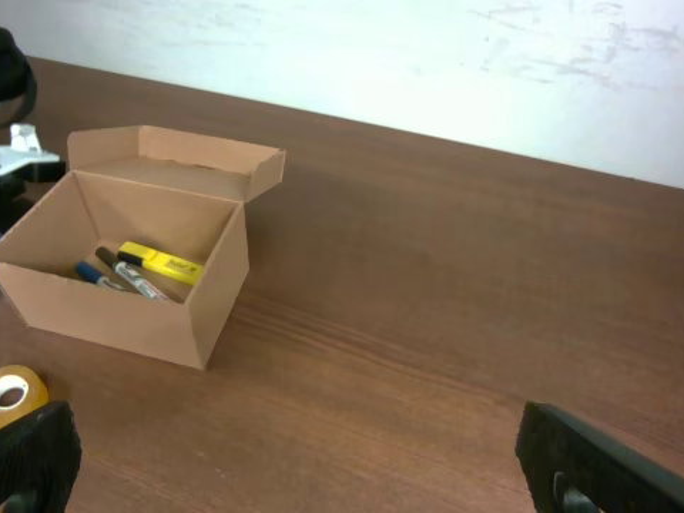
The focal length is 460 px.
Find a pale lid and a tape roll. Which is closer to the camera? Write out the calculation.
Pale lid: at (213, 166), depth ≈ 58.2 cm
Tape roll: at (10, 394), depth ≈ 41.4 cm
Depths: 41.4 < 58.2
Answer: tape roll
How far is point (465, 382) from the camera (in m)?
0.436
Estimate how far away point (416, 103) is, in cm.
69.5
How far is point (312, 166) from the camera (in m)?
0.662
